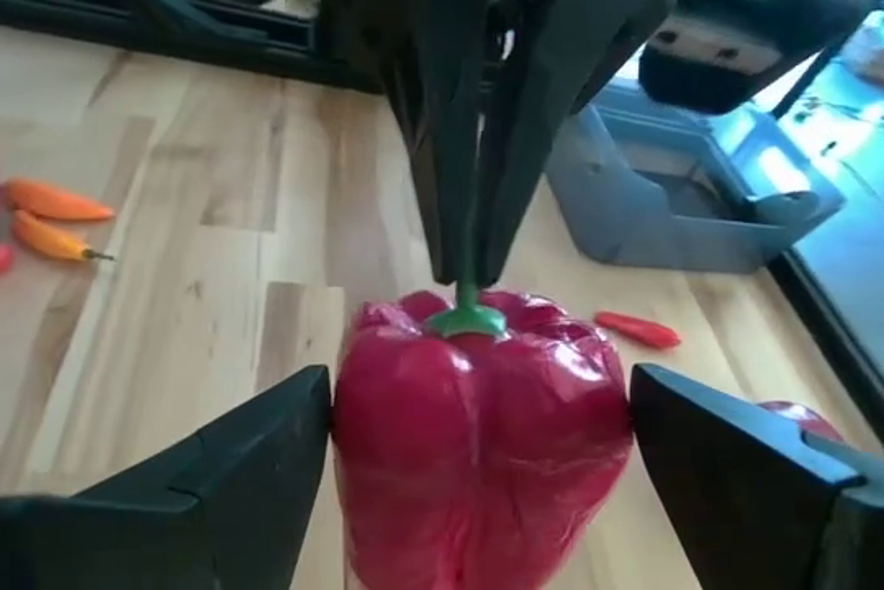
Work out the vector from the gripper's fingertips to the thin orange carrot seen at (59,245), giving x, y, z in centimeters along the camera axes x right, y down, z forward. (-20.8, -4.6, 16.6)
How far and in which direction is the red pepper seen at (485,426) from the gripper's fingertips? Give it as x, y, z in centimeters using camera axes x right, y down, z forward. (-0.2, 0.5, -1.1)
